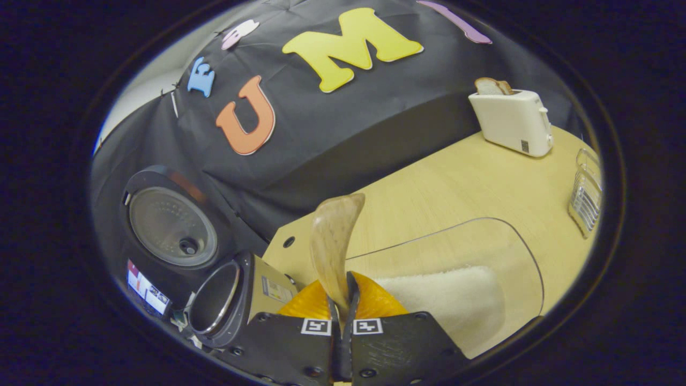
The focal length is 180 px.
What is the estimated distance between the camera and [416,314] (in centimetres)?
6.8

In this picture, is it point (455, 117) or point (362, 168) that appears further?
point (362, 168)

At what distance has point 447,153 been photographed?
0.444 m

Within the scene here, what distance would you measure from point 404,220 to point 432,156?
0.968 feet

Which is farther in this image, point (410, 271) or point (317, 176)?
point (317, 176)

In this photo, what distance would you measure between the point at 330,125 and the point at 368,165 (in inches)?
7.82

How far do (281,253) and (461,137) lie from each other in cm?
75.2

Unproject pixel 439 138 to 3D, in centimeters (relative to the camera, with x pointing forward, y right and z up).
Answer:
(44.9, 31.3, 25.3)

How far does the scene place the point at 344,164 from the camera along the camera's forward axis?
583 millimetres

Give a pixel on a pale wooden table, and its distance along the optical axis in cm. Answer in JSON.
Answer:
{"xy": [455, 182], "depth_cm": 34.0}

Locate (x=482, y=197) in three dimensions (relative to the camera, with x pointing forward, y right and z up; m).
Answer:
(0.260, 0.278, 0.025)

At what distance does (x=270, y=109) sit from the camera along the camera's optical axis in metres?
0.486

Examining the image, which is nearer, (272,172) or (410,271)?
(410,271)

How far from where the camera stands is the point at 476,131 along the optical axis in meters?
0.392

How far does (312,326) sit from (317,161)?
0.585 m

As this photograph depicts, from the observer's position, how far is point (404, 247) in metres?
0.303

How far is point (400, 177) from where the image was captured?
19.88 inches

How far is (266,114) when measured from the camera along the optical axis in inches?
19.74
